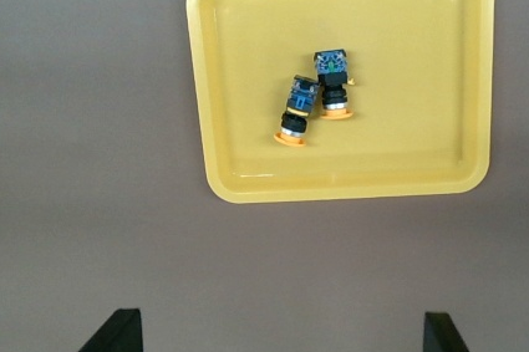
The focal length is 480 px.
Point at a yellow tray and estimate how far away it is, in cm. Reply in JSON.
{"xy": [417, 72], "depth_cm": 56.6}
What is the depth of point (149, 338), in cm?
66.5
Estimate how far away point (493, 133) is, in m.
0.580
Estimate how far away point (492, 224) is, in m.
0.610
